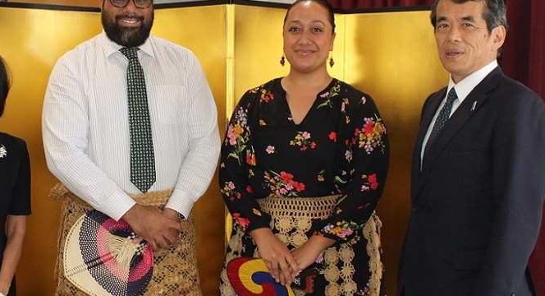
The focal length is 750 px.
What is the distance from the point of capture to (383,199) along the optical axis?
3321 mm

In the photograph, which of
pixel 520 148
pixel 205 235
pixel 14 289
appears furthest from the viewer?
pixel 205 235

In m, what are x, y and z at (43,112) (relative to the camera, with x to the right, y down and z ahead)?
(-0.77, -0.12, 2.47)

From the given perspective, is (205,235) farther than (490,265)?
Yes

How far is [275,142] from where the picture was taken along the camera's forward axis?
244 cm

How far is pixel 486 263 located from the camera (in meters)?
1.86

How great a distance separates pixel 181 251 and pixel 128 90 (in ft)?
1.88

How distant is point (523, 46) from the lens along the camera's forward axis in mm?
3271

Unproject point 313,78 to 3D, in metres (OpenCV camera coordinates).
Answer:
(0.14, -0.23, 2.52)

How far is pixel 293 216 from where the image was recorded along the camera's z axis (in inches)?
96.1

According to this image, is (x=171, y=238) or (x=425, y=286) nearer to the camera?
(x=425, y=286)

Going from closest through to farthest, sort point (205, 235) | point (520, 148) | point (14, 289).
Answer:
point (520, 148)
point (14, 289)
point (205, 235)

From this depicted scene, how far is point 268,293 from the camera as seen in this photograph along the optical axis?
245 cm

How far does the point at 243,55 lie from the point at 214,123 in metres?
0.59

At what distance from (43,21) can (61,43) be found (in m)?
0.12

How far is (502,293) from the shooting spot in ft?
6.01

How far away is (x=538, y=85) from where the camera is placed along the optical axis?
125 inches

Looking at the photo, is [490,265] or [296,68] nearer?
[490,265]

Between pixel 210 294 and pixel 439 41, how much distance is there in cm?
169

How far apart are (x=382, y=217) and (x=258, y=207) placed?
3.41ft

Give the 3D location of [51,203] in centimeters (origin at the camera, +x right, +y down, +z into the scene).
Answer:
(-94, 24, 315)

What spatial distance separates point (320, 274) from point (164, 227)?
0.53 metres

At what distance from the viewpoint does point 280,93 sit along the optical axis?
2.51 metres
